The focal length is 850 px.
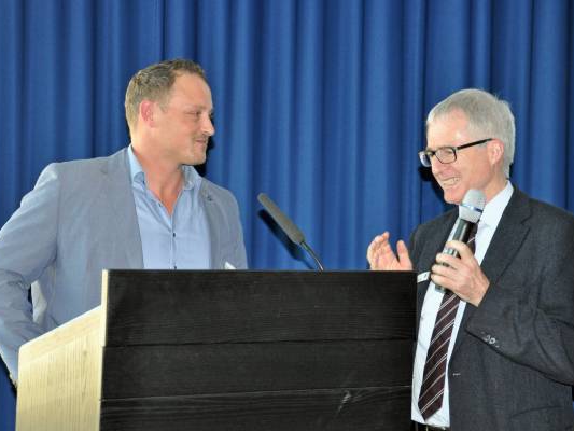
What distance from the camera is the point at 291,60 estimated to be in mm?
4094

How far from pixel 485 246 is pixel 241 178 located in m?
1.41

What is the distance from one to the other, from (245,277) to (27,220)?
4.36 feet

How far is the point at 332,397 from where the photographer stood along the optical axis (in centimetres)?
165

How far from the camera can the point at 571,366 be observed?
2627 millimetres

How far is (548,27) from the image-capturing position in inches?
174

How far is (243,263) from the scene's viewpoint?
3.14 metres

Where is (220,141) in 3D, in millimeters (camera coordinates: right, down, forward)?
(-316, -349, 4012)

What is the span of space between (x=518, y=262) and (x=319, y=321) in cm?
135

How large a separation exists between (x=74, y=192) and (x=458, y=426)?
146 cm

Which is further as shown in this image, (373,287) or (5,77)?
(5,77)

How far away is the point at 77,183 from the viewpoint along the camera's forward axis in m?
2.76

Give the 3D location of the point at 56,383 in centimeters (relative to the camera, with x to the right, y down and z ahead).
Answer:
(-46, 34, 170)

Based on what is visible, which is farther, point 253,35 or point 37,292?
point 253,35

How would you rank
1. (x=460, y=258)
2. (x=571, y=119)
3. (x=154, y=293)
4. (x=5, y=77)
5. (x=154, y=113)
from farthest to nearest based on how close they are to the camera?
(x=571, y=119) > (x=5, y=77) > (x=154, y=113) > (x=460, y=258) > (x=154, y=293)

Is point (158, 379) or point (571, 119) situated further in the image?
point (571, 119)

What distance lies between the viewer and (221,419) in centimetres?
155

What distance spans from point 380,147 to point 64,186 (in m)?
1.90

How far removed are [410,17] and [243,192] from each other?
49.3 inches

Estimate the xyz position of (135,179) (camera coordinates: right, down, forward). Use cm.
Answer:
(-54, -13, 298)

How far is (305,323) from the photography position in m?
1.63

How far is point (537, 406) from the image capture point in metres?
2.69

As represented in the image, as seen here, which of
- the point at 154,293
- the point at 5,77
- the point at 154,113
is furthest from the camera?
the point at 5,77
